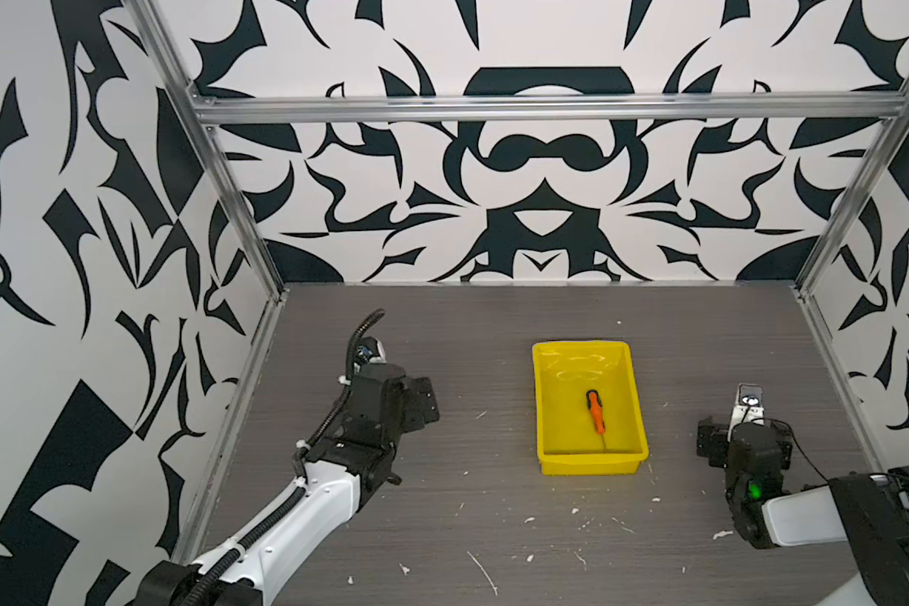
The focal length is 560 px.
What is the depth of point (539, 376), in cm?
99.6
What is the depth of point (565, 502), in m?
0.92
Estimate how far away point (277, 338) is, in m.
1.19
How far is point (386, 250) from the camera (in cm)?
121.1
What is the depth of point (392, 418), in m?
0.69
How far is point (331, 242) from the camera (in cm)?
119.3
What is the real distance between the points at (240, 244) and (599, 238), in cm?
74.6
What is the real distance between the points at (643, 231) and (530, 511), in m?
0.62
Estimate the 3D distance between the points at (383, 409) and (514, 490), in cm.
34.7
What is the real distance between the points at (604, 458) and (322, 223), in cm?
74.1
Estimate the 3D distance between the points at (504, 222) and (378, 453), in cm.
65.1
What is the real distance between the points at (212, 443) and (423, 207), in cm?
60.1
